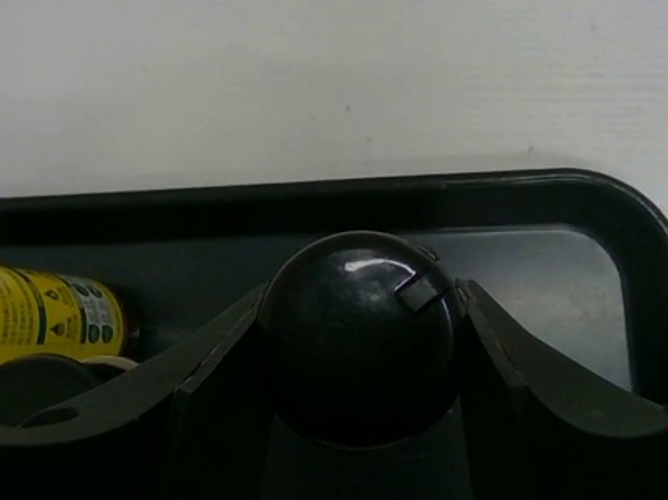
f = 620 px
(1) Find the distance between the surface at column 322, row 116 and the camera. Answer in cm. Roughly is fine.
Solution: 26 cm.
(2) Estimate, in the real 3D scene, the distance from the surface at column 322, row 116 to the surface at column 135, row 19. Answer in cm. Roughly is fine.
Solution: Approximately 10 cm.
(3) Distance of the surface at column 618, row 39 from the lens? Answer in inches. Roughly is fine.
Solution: 9 in, roughly.
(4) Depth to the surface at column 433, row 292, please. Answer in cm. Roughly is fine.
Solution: 12 cm or so.
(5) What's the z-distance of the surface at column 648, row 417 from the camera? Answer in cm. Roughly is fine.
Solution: About 7 cm from the camera.
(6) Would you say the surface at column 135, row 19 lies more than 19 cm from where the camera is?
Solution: yes
